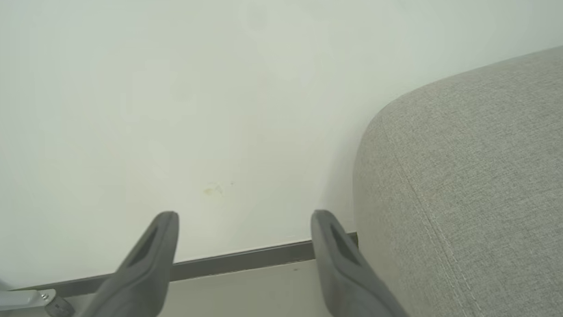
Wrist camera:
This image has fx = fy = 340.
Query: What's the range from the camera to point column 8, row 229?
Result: 62.3 centimetres
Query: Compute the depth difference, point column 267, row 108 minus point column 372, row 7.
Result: 6.7 centimetres
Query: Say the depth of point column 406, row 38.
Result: 43.2 centimetres
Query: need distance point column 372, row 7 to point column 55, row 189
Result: 57.4 centimetres
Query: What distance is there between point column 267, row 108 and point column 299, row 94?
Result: 4.7 centimetres
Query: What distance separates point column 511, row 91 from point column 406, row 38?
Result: 16.1 centimetres
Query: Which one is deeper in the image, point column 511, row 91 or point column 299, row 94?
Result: Point column 299, row 94
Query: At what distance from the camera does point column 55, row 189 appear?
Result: 56.9 centimetres
